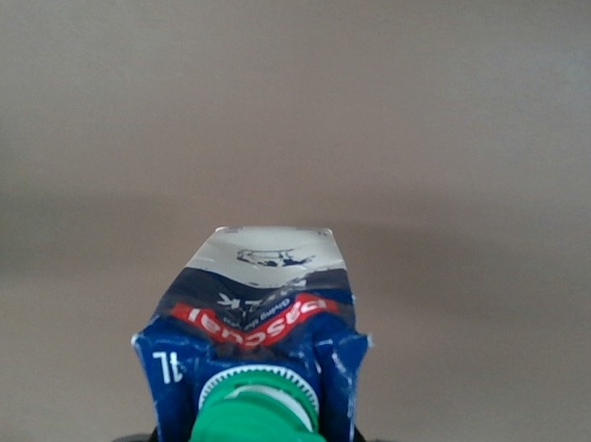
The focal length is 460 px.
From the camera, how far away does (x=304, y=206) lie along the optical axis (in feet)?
1.768

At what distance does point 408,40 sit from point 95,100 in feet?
1.106

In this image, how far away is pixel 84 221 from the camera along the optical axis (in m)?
0.534

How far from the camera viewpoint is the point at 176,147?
0.515 m

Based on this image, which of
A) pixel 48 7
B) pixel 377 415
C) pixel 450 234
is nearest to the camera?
pixel 48 7

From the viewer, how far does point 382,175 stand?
532 mm

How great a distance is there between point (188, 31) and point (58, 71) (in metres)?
0.143

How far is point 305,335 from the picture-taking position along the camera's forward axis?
0.366 ft

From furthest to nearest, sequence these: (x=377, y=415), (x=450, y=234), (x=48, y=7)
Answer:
(x=377, y=415)
(x=450, y=234)
(x=48, y=7)

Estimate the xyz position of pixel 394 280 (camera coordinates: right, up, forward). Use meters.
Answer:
(0.122, -0.073, 0.568)

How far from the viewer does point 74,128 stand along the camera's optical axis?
0.505m

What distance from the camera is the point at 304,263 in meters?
0.163

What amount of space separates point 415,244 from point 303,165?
0.544ft

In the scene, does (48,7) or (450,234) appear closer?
(48,7)

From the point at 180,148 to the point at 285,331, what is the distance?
434 millimetres

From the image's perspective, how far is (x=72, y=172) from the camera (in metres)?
0.518

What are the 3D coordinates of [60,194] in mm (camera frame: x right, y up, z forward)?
(-267, 30, 524)

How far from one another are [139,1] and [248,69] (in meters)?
0.125

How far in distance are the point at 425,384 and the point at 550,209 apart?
274 millimetres

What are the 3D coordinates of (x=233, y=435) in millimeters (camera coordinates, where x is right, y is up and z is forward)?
(-13, -47, 98)

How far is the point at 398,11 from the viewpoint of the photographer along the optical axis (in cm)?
48.6

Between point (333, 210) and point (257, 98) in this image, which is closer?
point (257, 98)
